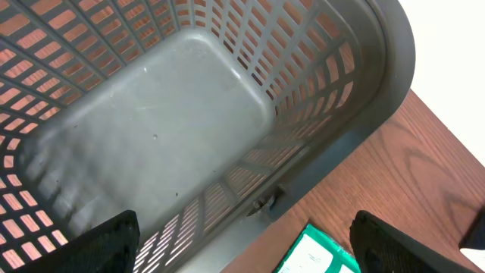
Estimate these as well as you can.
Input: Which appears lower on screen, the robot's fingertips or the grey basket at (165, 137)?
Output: the robot's fingertips
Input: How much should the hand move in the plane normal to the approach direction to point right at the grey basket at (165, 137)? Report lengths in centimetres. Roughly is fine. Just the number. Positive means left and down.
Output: 13, 11
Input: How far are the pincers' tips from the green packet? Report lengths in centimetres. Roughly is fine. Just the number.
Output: 37
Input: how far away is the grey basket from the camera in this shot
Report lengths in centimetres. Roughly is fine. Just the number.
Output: 41
